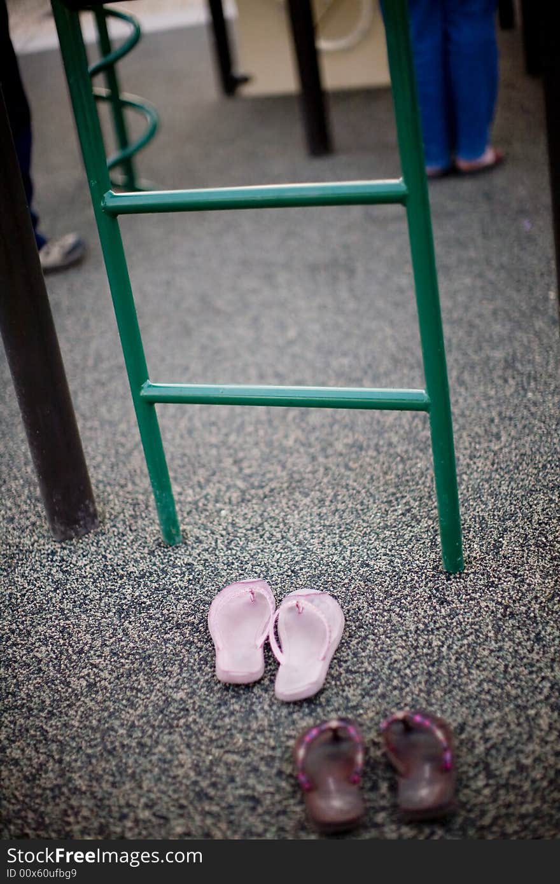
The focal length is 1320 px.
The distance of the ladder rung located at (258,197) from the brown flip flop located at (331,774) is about 0.76 m.
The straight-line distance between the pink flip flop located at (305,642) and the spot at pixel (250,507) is 0.39 m.
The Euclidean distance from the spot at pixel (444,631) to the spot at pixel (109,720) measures 0.49 m.
